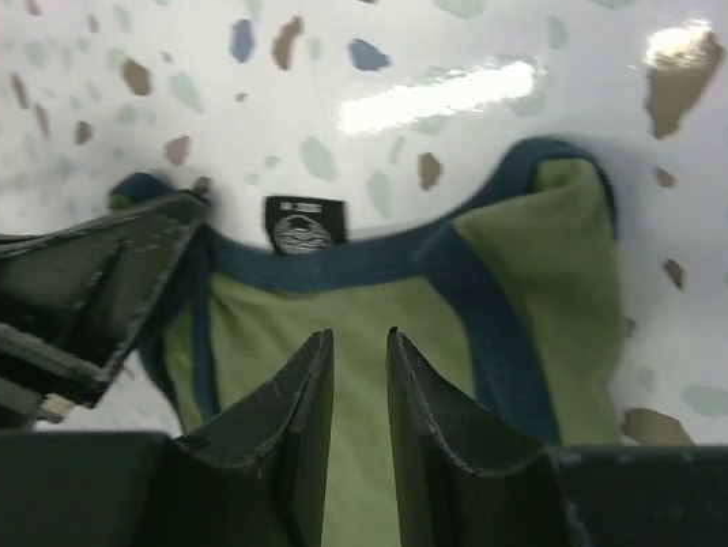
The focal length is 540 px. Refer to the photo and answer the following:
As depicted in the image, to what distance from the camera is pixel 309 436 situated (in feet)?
0.25

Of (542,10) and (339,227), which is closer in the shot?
(542,10)

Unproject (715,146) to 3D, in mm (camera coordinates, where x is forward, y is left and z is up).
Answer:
(131, -87, 31)

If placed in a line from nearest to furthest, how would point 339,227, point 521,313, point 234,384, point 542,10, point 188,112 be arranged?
1. point 542,10
2. point 521,313
3. point 339,227
4. point 188,112
5. point 234,384

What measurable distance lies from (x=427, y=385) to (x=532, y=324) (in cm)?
7.4

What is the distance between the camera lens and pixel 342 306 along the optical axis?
0.22 meters

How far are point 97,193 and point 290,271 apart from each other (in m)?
0.14

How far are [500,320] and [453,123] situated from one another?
0.06 m

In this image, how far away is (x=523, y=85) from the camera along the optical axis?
5.98 inches

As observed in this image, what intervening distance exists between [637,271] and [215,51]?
0.567 feet

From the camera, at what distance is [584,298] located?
153 millimetres

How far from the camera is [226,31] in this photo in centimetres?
20.5

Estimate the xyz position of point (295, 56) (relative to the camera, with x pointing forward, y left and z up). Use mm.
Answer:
(191, 24, 77)

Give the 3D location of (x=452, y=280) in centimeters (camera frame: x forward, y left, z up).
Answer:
(17.2, -2.8, -0.2)

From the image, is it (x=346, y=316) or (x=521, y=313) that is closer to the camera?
(x=521, y=313)

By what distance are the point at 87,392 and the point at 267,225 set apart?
0.10 meters

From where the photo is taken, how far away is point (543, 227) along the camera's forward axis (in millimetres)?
147

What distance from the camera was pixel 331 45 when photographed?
182 mm

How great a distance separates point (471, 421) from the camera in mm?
84

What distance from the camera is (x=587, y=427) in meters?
0.17

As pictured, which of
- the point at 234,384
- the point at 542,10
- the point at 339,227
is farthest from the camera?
the point at 234,384

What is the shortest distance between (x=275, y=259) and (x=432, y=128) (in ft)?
0.30

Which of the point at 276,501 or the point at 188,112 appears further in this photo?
the point at 188,112
